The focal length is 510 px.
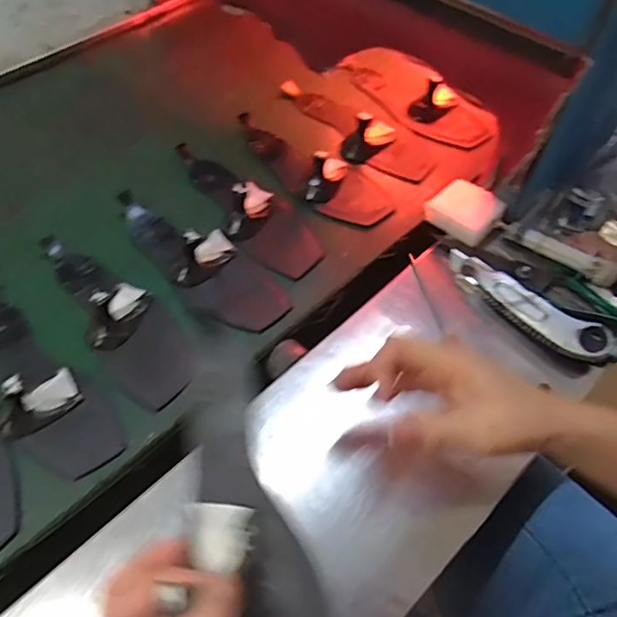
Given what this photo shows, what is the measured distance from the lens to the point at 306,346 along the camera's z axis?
1.655 ft

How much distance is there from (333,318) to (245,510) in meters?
0.279

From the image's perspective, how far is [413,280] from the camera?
0.510 metres

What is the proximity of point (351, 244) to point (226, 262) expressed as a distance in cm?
13.6

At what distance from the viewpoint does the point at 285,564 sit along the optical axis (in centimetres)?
26.4

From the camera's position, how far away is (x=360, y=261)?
0.550 metres

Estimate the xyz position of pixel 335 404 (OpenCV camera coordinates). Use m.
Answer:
(0.023, 0.081, 0.432)

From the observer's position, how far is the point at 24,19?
0.797 m

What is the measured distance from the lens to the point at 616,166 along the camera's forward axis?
0.535 metres

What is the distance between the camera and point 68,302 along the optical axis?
515mm

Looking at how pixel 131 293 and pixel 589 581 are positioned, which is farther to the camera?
pixel 131 293

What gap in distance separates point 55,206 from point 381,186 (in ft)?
1.220

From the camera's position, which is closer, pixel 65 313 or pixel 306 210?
pixel 65 313

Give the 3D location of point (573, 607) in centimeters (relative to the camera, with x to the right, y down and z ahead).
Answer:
(21.7, 24.5, 41.0)

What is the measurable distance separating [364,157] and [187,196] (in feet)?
0.721

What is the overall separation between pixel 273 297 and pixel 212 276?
2.65 inches

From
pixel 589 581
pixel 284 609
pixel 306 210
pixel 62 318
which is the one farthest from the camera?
pixel 306 210

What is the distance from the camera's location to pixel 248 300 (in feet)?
1.672

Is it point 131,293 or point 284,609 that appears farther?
point 131,293

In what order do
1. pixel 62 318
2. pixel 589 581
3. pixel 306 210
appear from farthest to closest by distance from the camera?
1. pixel 306 210
2. pixel 62 318
3. pixel 589 581

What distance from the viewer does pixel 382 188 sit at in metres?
0.606

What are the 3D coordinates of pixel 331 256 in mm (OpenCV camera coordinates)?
(25, -57, 553)

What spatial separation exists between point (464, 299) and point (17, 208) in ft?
1.622
